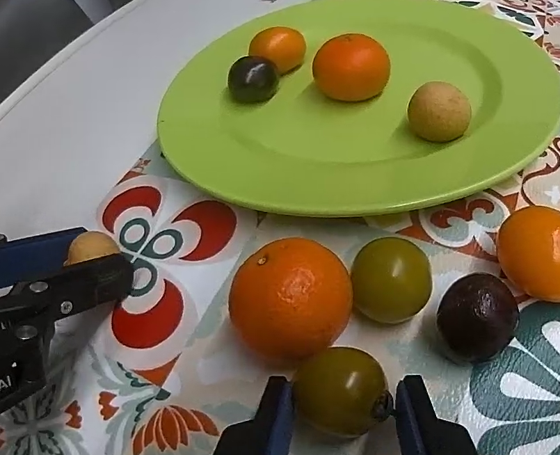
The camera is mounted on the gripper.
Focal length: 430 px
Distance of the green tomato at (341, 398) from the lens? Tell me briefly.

About 4.1 inches from the camera.

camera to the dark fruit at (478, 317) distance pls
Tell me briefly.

Around 4.5 inches.

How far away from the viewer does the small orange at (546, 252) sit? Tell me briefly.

Somewhere near 4.6 inches.

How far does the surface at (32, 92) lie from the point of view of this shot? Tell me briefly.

15.2 inches from the camera.

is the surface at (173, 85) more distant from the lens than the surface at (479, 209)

Yes

